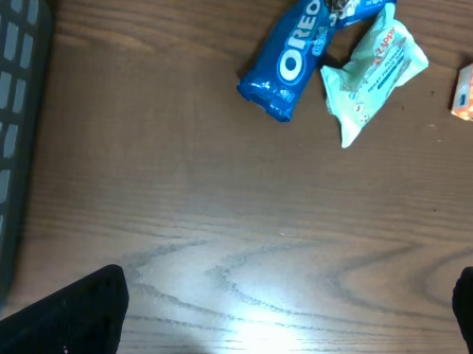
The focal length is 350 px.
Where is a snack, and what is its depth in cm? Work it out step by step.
Position in the image: (388, 58)
Edges: (329, 112), (409, 33)
Apparent size = √((409 − 329)² + (112 − 33)²) = 112 px
Physical size ≈ 10.4 cm
Distance = focal length × physical size / apparent size = 350 × 10.4 / 112 = 32.5 cm
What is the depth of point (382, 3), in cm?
32.1
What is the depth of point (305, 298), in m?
0.350
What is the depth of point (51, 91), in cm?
31.8
